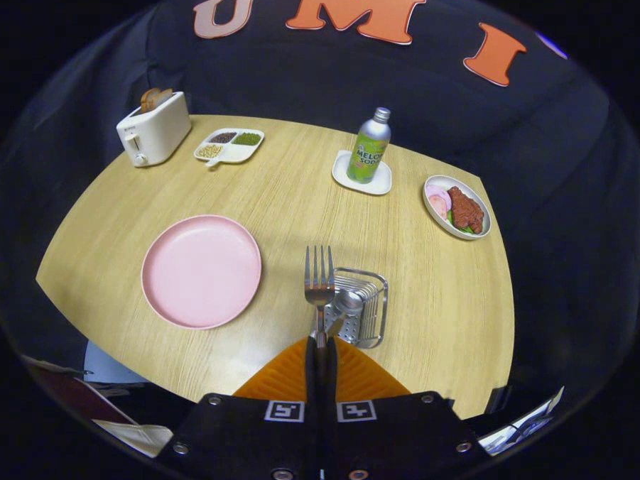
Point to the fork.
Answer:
(320, 282)

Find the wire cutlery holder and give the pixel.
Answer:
[369,314]

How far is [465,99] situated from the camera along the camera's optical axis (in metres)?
0.448

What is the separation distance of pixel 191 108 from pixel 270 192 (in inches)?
27.19

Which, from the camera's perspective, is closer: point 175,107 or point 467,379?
point 467,379

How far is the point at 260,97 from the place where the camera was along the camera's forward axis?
24.26 inches

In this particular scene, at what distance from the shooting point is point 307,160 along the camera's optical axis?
0.522 m

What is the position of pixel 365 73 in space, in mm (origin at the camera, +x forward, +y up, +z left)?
(479, 537, -126)

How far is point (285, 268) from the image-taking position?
14.17 inches

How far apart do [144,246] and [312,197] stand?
345mm

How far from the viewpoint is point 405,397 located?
62mm

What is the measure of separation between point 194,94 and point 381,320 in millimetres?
1011

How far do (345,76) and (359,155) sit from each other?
0.355m

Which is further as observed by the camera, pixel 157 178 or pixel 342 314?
pixel 157 178

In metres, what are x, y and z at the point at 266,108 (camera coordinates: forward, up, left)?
(0.657, 0.511, 0.183)

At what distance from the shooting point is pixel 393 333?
12.57 inches

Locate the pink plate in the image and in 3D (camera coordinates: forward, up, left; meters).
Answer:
(201, 271), at (0.325, -0.055, 0.184)

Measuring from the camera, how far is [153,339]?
0.821ft

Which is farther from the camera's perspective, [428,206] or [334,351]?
[428,206]

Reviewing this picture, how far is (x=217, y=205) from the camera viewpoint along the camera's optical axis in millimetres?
408
